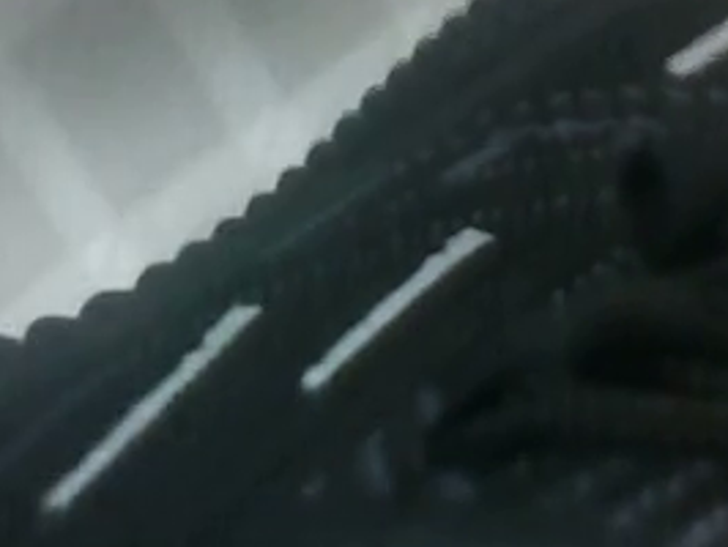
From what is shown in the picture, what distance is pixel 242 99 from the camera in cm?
33.2

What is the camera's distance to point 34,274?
0.32 meters

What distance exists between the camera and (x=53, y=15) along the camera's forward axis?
31.8 cm

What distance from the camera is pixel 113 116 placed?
0.32 m

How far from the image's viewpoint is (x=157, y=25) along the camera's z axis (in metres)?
0.32

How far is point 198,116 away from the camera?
33.0cm
